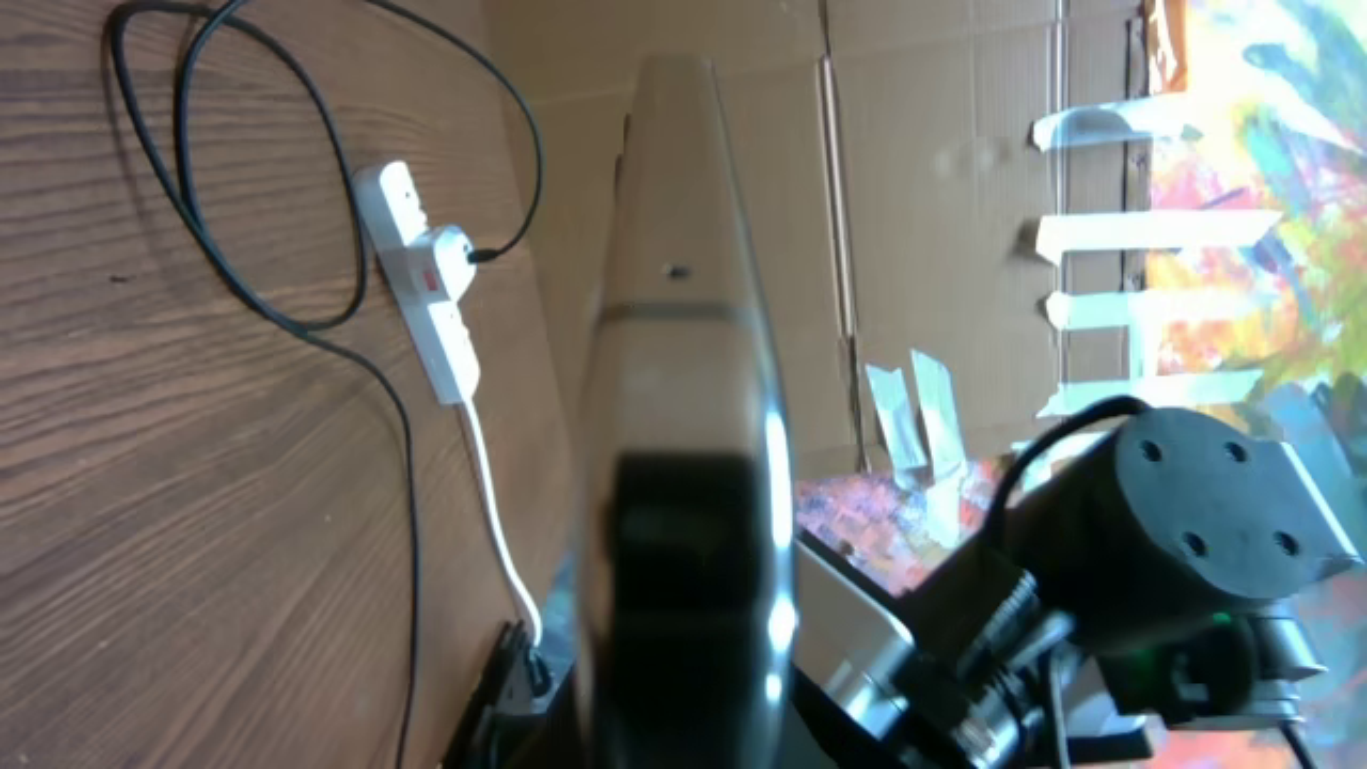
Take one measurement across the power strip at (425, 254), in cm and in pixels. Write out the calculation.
Actual size ≈ 19.7 cm
Edge pixels: (388, 164), (477, 379)
Size in pixels = √((477 − 388)² + (379 − 164)²) = 233 px
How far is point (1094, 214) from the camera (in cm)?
97.5
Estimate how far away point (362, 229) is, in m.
0.511
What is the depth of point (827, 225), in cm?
98.0
